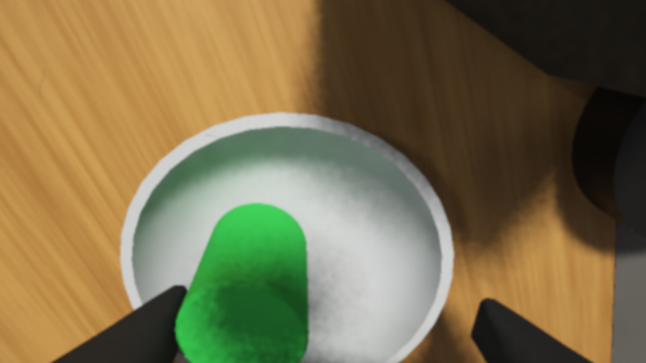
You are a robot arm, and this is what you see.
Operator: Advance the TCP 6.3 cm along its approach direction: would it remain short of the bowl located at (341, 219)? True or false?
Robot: False.
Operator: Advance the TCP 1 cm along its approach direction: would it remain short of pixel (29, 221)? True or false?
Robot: True.
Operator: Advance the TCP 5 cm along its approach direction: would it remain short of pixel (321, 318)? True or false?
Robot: False.
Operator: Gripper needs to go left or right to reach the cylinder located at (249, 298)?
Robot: Left.
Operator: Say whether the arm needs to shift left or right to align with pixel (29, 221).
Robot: Left.
